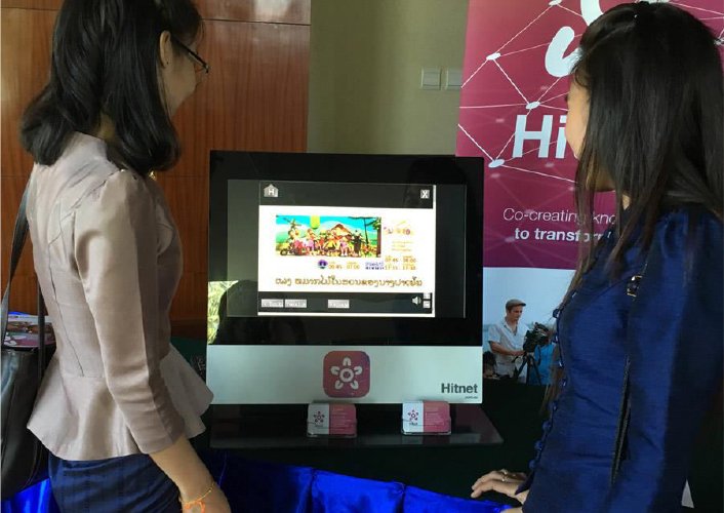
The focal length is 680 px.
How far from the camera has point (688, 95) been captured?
2.70ft

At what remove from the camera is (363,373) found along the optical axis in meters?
1.33

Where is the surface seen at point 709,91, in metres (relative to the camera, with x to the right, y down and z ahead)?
(0.42, -0.20, 0.83)

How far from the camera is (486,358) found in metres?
2.02

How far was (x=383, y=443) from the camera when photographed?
49.0 inches

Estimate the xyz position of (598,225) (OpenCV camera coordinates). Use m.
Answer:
(0.67, -0.09, 1.92)

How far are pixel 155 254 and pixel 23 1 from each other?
7.23ft

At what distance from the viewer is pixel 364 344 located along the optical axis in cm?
133

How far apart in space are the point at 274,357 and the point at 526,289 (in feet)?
3.29

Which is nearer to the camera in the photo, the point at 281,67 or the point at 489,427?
the point at 489,427

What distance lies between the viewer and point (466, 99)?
2.10m

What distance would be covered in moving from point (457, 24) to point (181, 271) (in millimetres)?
2882

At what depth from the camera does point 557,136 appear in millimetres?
2004

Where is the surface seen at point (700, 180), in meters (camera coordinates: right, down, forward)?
(0.41, -0.09, 0.82)

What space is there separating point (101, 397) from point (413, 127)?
2.85 metres

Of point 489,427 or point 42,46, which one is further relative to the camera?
point 42,46

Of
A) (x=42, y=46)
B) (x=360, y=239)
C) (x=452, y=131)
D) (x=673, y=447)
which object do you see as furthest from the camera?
(x=452, y=131)

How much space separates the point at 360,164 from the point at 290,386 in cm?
45

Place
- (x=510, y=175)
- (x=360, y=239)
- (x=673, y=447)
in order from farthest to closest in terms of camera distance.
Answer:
(x=510, y=175), (x=360, y=239), (x=673, y=447)

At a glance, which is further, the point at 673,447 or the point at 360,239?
the point at 360,239

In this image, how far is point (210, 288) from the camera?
1321 millimetres

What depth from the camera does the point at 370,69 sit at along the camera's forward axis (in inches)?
138

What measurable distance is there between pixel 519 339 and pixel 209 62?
64.8 inches
